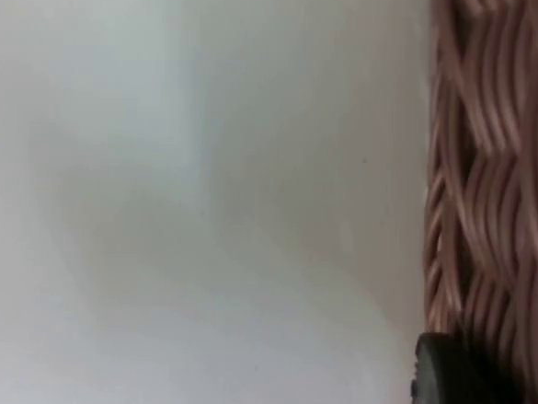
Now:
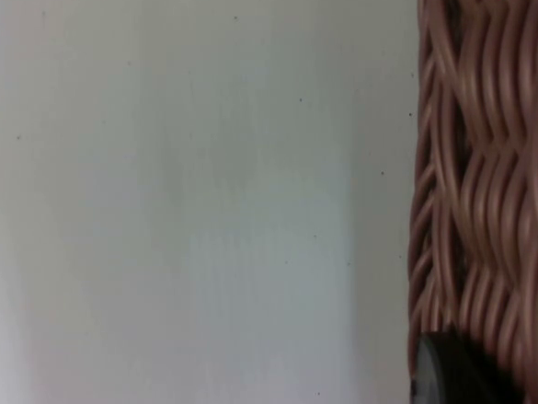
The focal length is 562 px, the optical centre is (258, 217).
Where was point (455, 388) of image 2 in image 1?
on the gripper
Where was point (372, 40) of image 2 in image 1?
out of view
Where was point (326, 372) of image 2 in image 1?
out of view
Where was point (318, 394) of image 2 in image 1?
out of view
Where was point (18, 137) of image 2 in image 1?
out of view
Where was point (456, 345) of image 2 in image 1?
on the gripper
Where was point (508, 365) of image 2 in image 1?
on the gripper
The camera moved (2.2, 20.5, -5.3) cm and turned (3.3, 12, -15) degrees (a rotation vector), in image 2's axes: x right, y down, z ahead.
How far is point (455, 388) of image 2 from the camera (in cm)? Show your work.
Match in image 1: it moves with the camera, so can't triangulate
Depth ≈ 11.6 cm
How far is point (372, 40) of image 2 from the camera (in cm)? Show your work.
Match in image 1: out of view, so can't triangulate
Depth ≈ 24.6 cm
